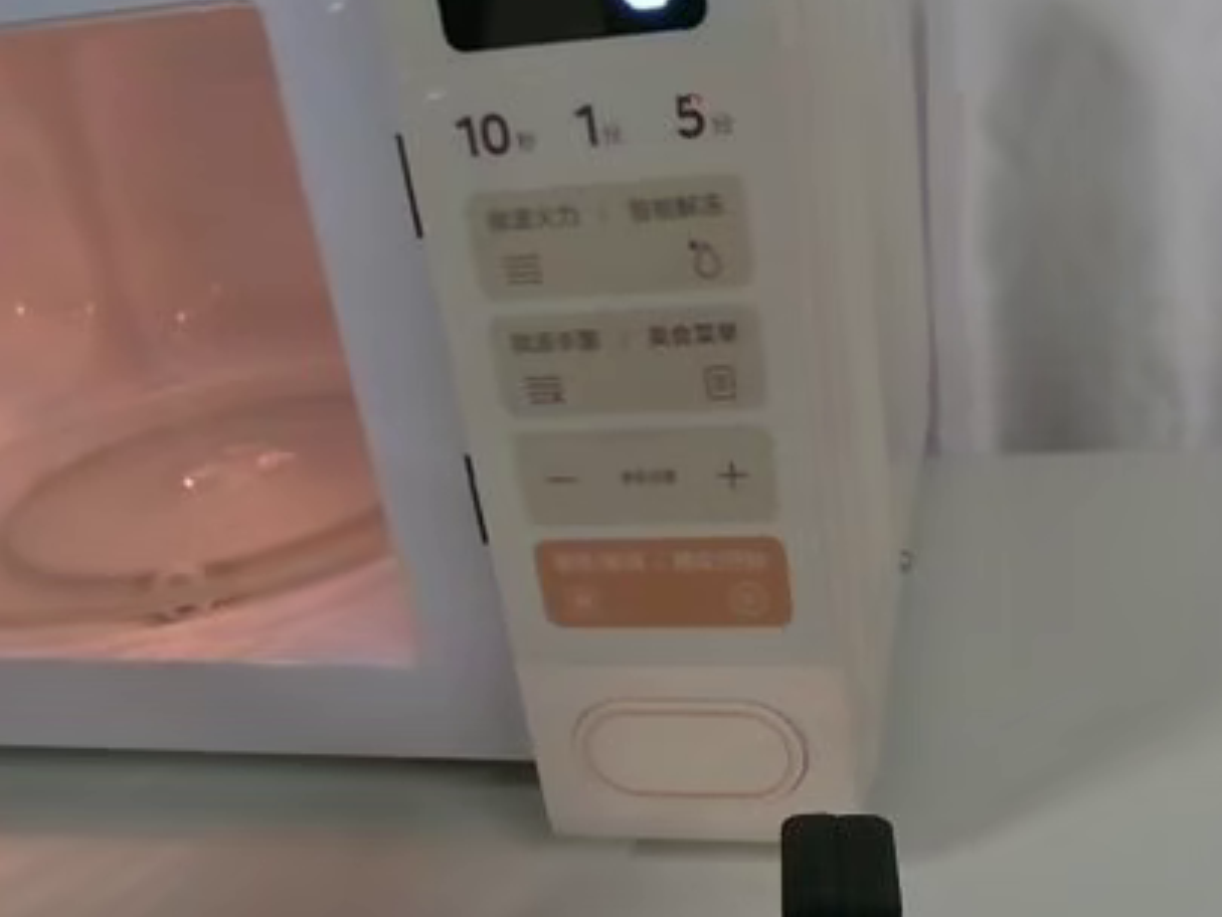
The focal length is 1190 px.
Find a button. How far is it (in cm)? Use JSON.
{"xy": [647, 746], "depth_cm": 29.0}
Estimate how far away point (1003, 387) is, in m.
0.604
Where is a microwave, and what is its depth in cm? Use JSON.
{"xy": [372, 279], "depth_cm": 25.5}
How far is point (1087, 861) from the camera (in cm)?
29.9
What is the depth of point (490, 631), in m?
0.302
